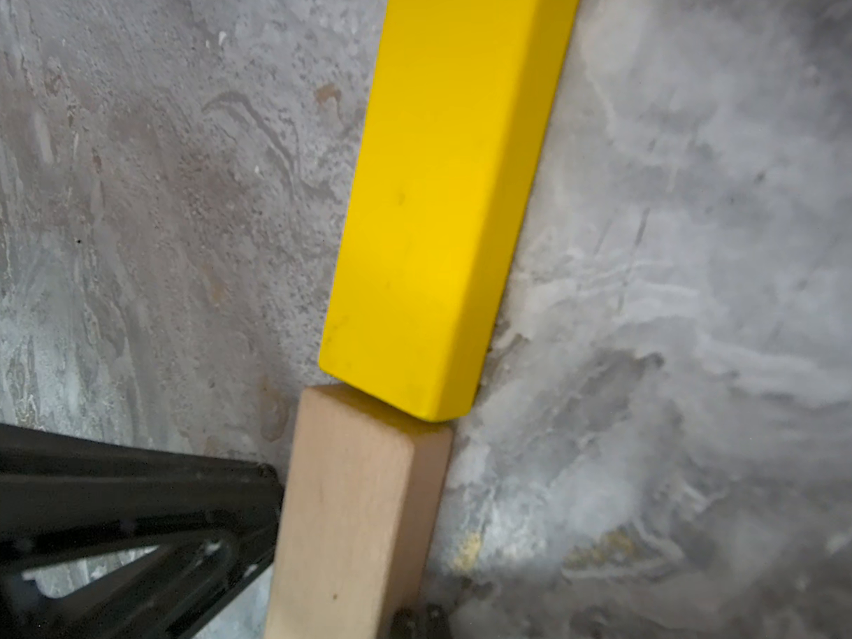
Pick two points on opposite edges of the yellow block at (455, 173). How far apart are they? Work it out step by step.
True size ≈ 3.1 cm
Edges: (360, 150), (528, 192)
Size in pixels = √((528 − 360)² + (192 − 150)²) = 173 px
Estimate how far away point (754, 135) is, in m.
0.064
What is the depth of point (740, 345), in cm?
6.6
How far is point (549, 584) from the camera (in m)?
0.083
